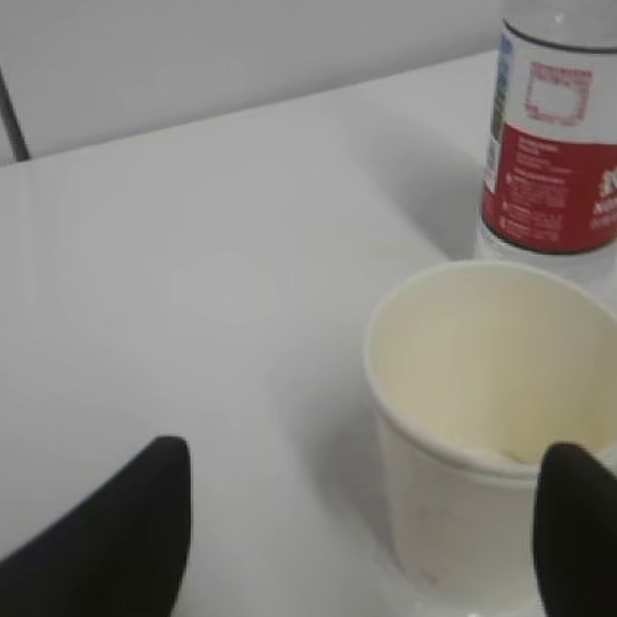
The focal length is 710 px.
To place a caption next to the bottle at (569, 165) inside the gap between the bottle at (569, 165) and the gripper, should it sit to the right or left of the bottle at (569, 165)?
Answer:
Left
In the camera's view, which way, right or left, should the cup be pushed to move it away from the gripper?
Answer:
Right
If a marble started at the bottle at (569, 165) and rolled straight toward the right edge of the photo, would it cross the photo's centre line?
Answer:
No
